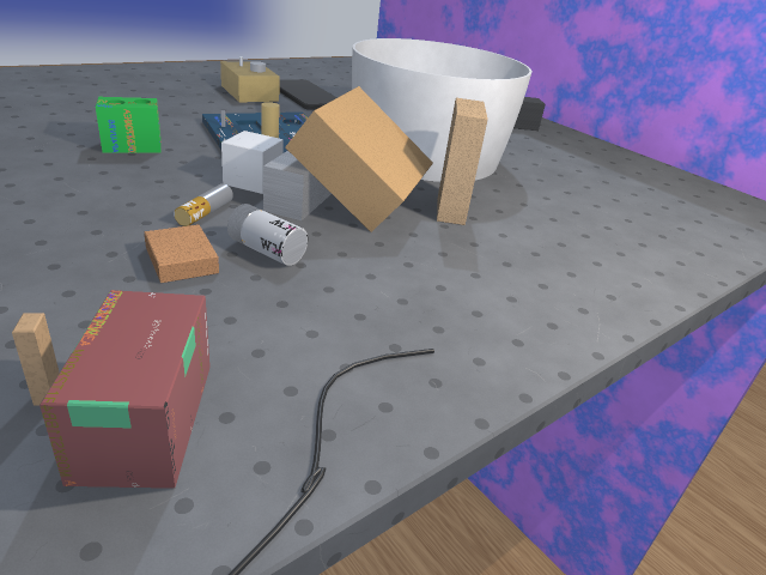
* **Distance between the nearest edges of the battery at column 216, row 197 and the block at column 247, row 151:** 1.3in
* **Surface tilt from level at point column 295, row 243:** 90 degrees
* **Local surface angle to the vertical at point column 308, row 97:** 89 degrees
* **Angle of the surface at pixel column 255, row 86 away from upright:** 0 degrees
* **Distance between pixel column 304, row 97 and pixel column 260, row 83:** 2.8in
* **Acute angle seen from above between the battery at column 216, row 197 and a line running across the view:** 69 degrees
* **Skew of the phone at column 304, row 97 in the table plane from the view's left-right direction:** 58 degrees
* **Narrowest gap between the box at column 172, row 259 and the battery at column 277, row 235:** 0.8in
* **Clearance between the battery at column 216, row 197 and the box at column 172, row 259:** 0.9in
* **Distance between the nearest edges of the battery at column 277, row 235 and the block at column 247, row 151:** 3.3in
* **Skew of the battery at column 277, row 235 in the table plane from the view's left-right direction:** 34 degrees
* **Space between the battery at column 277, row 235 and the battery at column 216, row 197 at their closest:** 1.7in
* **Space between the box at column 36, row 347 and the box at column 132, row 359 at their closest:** 1.0in
